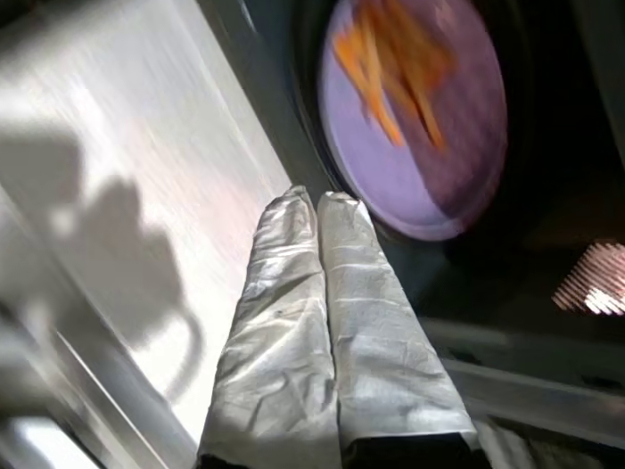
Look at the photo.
greater camera distance (pixel <18, 76>, pixel <177, 440>)	pixel <177, 440>
pixel <108, 279> camera range	15.2in
pixel <111, 281> distance from viewpoint	15.3in
d(pixel <170, 292>, pixel <18, 76>)	6.9in
pixel <181, 53> depth	16.5in
depth of pixel <170, 292>	16.2in
pixel <140, 97> depth value	15.8in
